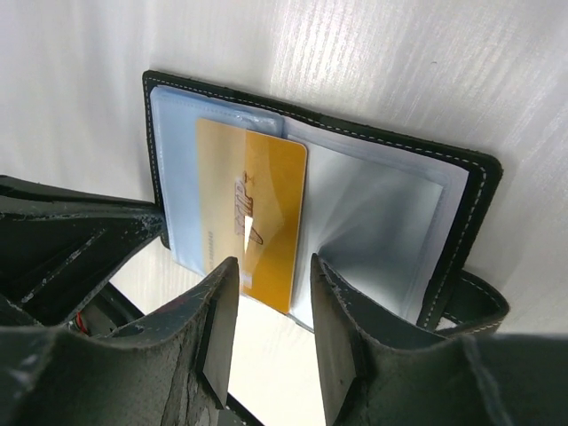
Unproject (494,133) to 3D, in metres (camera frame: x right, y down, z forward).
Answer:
(0.060, -0.024, 0.099)

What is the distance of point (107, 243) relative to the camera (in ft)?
0.59

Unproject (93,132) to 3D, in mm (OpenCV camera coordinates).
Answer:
(-123, -54, 223)

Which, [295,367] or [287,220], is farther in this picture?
[295,367]

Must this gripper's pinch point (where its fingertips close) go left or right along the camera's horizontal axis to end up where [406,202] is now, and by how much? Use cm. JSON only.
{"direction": "right", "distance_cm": 4.5}

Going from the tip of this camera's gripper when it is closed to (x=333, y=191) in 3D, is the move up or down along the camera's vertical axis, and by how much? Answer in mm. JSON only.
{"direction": "up", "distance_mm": 29}

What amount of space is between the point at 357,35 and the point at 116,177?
179 millimetres

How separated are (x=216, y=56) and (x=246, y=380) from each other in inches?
7.68

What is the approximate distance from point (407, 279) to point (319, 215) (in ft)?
0.13

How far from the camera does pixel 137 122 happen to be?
192 millimetres

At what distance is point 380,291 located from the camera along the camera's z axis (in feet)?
0.44

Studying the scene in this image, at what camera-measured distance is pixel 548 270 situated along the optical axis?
0.340 ft

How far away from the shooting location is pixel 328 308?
9.6 centimetres

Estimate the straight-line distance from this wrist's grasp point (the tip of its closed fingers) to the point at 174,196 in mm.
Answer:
69

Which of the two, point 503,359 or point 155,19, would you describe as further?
point 155,19

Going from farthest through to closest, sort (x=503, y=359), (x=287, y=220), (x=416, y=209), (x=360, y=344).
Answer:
1. (x=287, y=220)
2. (x=416, y=209)
3. (x=360, y=344)
4. (x=503, y=359)

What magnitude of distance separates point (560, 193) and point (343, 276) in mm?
77

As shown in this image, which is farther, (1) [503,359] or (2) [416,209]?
(2) [416,209]

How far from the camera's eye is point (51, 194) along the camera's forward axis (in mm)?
168

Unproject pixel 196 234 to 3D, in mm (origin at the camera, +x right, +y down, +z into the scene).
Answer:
(-46, 10, 183)

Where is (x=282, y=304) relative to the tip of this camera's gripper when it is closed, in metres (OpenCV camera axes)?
(0.003, 0.023, 0.018)

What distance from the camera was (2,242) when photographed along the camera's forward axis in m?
0.15

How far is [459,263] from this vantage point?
11.3 centimetres

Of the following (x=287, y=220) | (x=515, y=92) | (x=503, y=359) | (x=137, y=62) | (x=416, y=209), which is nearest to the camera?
(x=503, y=359)

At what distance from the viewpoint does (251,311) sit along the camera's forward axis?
197mm

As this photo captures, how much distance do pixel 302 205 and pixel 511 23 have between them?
0.280 feet

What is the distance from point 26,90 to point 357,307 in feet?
0.95
